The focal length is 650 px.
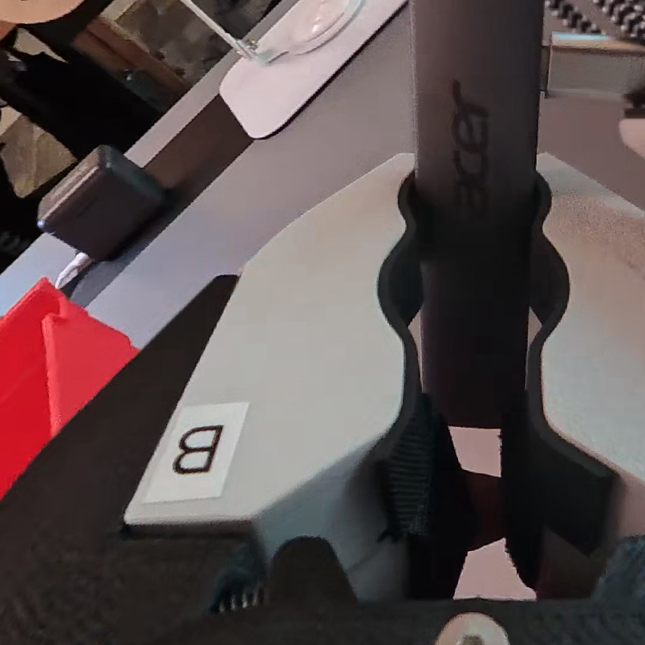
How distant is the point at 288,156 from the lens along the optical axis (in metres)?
0.475

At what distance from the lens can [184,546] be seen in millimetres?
70

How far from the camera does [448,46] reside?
93 mm

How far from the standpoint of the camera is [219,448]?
0.254ft

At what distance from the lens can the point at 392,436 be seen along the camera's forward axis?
74mm

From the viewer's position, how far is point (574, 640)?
52 millimetres

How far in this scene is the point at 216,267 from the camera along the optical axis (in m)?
0.466

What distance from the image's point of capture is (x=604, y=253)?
0.089m

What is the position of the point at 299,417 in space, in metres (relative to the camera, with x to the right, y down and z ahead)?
(-0.002, 0.010, 0.078)

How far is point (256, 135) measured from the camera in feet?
1.694
